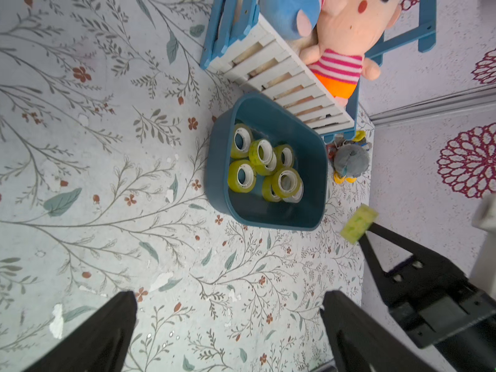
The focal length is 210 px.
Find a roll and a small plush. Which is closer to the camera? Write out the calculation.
Roll: at (242, 171), depth ≈ 34.5 cm
Small plush: at (353, 22), depth ≈ 30.8 cm
Comparison: 30.8 < 34.5
Closer: small plush
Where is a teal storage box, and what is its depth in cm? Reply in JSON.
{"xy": [273, 123], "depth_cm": 35.3}
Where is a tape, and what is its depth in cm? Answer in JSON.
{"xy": [260, 148], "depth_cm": 35.4}
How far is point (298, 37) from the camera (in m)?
0.306
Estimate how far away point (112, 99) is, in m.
0.227
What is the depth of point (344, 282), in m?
0.615
